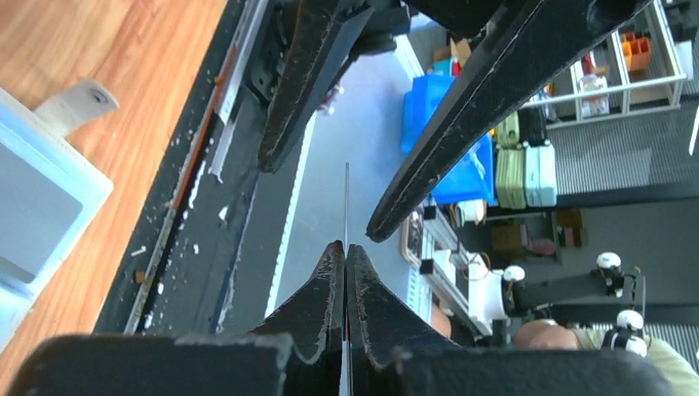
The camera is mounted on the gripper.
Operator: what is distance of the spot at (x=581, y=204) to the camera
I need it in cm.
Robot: 425.6cm, roughly.
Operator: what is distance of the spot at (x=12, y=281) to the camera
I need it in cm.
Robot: 22.5cm, roughly.
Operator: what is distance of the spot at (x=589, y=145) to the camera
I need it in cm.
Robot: 431.0cm, roughly.
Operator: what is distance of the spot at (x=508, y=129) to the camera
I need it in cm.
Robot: 451.8cm, roughly.
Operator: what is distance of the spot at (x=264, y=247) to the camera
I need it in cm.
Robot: 41.5cm, roughly.
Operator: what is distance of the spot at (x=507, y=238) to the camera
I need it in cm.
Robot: 449.6cm, roughly.
